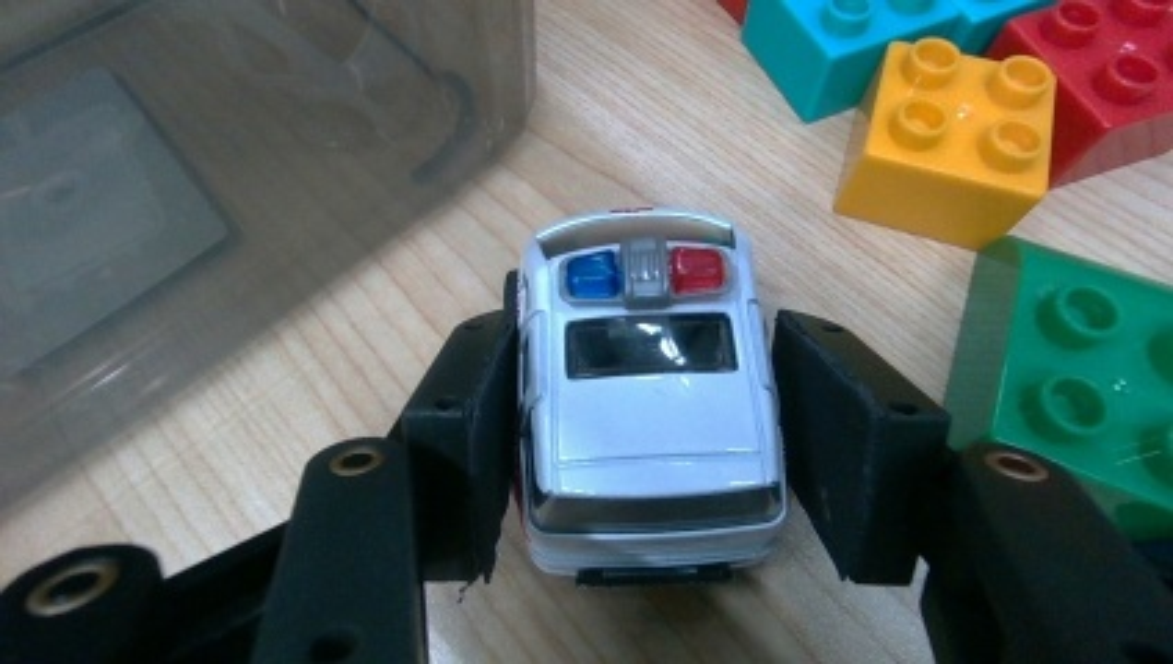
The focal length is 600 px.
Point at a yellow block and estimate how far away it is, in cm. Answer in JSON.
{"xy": [950, 136], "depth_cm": 11.1}
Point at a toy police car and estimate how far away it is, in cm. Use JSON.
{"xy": [645, 385], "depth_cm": 7.5}
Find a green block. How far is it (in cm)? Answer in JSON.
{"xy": [1074, 374], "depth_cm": 8.6}
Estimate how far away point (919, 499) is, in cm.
6.8
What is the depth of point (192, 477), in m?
0.11
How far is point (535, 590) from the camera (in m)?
0.10
